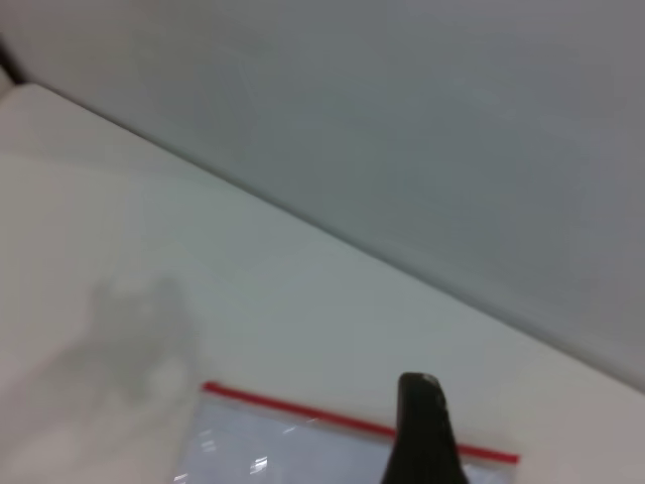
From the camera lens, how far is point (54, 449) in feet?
2.133

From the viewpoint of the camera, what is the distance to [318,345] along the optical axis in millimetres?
675

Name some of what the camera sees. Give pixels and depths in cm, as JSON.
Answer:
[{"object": "red zipper", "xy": [302, 407], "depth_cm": 63.7}, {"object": "grey wall", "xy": [403, 121], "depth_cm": 50.0}]

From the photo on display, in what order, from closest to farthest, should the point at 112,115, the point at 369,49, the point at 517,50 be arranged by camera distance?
the point at 517,50
the point at 369,49
the point at 112,115

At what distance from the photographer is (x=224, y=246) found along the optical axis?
0.766 m

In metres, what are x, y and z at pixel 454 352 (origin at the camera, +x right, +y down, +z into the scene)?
(0.145, 0.112, 0.652)

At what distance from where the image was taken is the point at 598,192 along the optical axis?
1.430ft

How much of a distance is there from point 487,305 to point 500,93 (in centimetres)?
31.5

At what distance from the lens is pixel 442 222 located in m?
0.591

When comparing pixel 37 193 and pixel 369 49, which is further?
pixel 37 193

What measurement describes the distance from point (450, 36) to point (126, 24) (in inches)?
15.34

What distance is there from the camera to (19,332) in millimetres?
733

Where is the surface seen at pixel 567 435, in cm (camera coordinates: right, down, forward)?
(24.0, 18.0, 59.2)

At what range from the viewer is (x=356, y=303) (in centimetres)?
69.9

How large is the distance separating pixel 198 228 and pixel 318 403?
285mm

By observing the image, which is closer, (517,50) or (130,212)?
(517,50)

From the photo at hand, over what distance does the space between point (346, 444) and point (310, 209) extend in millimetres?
279

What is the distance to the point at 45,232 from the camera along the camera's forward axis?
2.666 ft
